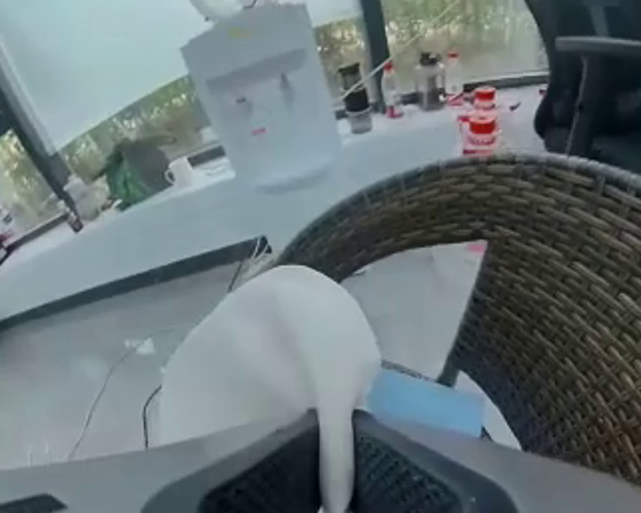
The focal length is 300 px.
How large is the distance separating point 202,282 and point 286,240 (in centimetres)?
58.3

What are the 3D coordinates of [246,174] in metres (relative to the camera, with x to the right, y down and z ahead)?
(-0.204, -0.226, 0.806)

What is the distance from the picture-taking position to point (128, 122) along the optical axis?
122.6cm

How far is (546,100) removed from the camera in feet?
1.980

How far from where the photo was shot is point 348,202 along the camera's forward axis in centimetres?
33.0

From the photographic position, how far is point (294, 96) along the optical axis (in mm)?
675

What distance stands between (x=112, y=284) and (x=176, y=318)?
1.812 ft

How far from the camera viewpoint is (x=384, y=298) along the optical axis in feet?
3.211

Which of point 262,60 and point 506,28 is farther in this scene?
point 506,28

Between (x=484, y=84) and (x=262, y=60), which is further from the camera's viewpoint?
(x=484, y=84)

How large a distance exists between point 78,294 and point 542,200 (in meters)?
2.006

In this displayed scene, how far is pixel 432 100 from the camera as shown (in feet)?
3.545

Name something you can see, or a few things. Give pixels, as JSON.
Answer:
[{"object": "cushion", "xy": [260, 348]}]

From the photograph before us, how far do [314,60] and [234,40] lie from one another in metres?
0.185

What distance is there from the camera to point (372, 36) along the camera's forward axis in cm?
98.8

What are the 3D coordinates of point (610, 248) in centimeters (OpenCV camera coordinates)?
(19.7, -0.6, 15.5)

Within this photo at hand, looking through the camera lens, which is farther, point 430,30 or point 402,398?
point 430,30

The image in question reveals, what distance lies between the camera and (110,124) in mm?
1217
